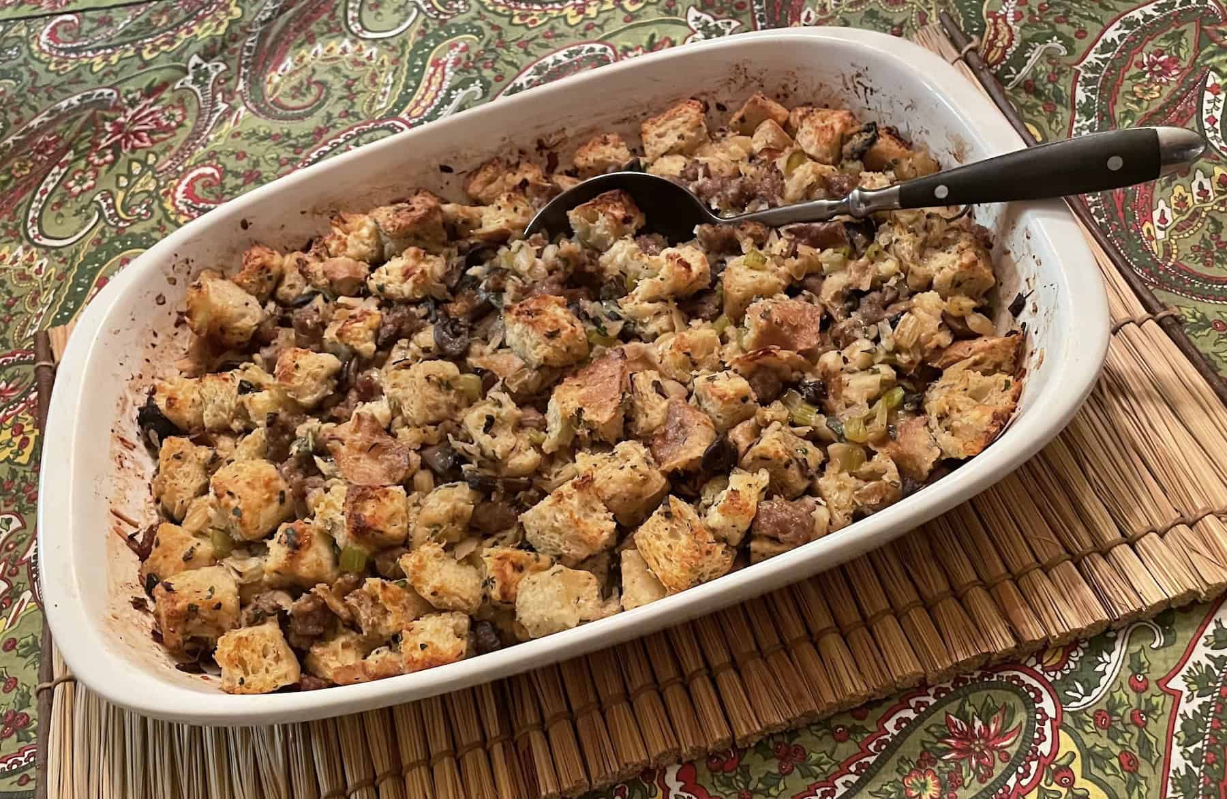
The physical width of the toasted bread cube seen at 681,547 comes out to 27 mm.
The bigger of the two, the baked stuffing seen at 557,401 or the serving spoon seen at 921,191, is the baked stuffing.
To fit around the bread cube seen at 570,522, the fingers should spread 28 mm.
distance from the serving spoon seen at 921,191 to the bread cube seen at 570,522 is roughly 168 mm
